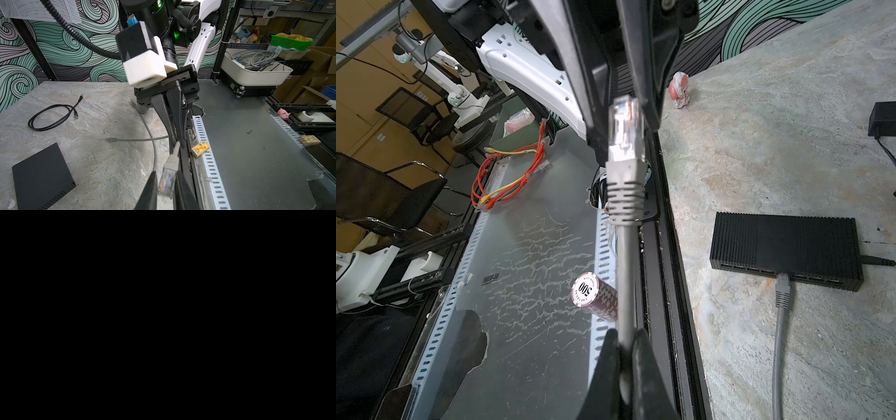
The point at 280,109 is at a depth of 55 cm.
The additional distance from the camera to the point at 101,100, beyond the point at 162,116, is 41 cm.
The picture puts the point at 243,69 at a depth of 54 cm.
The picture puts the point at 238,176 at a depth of 35 cm.
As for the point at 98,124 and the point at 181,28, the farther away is the point at 98,124.
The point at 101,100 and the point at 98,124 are 16 cm apart.
